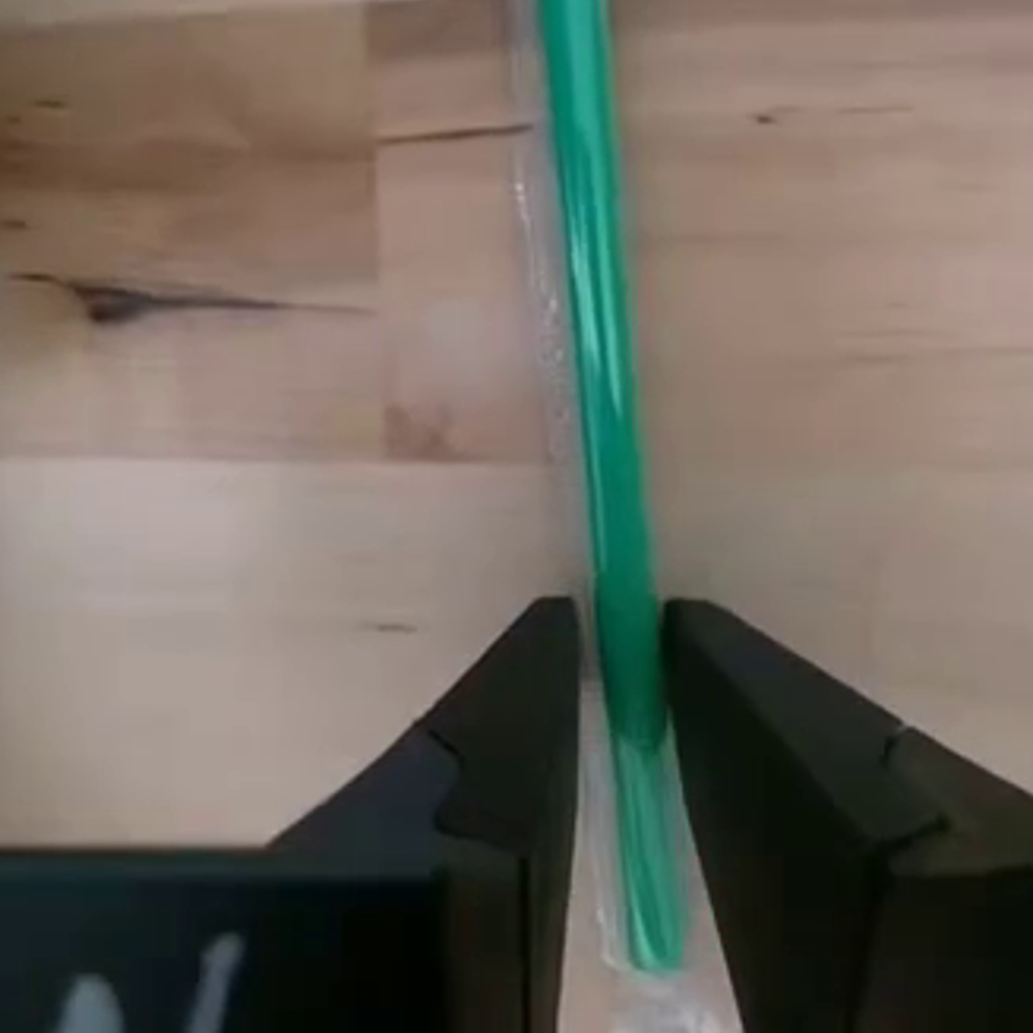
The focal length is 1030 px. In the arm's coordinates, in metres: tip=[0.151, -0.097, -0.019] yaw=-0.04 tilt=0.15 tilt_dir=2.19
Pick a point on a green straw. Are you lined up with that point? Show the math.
Green straw: pixel (579, 273)
Going straight down, the gripper lands at: (633, 652)
Gap right in the picture ≈ -0.006 m
Gap up in the picture ≈ 0.040 m
Picture right, in the arm's axes = (cos(yaw), sin(yaw)) = (cos(-0.04), sin(-0.04)) = (0.999, -0.040)
Picture up, in the arm's axes = (-sin(yaw), cos(yaw)) = (0.040, 0.999)
Move = gap right × picture right + gap up × picture up = -0.006 × (0.999, -0.040) + 0.040 × (0.040, 0.999) = (-0.004, 0.040) m
New position = tip + move = (0.151, -0.097) + (-0.004, 0.040) = (0.147, -0.057) m
Distance to move = √((-0.004)² + 0.040²) = 0.040 m
Lined up (within 0.02 m)? 0.040 ≥ 0.02, so no
